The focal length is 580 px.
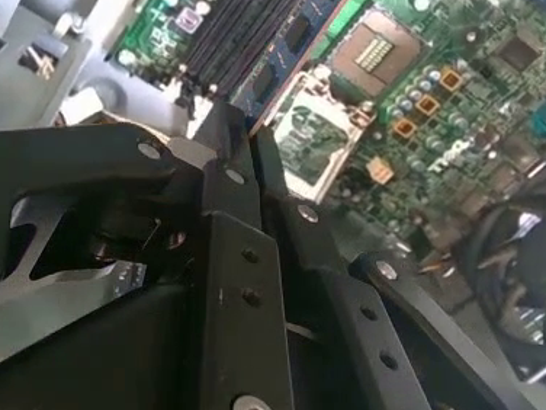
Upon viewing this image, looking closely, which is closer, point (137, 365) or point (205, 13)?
point (137, 365)

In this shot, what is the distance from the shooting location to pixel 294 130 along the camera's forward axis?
34.4 centimetres

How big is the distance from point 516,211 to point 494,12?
108 mm

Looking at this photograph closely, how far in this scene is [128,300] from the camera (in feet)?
0.269

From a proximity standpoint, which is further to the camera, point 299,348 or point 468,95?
point 468,95

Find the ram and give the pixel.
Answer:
(318, 21)

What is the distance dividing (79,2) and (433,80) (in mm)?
204

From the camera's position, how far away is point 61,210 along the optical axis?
9.2 centimetres

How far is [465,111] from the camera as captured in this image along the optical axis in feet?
1.142

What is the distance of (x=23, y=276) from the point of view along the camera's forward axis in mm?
92

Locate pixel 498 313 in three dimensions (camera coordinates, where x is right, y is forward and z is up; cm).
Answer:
(11.0, 29.7, -5.2)

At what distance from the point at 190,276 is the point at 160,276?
0.018 metres

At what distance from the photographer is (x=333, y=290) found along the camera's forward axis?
0.095 m

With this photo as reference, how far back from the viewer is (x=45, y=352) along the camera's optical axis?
6.7cm

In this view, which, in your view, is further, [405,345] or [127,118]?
[127,118]

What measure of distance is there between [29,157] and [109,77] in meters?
0.251

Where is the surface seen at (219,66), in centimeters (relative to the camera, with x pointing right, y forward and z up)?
(-2.9, 30.8, 7.6)

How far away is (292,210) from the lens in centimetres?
12.2
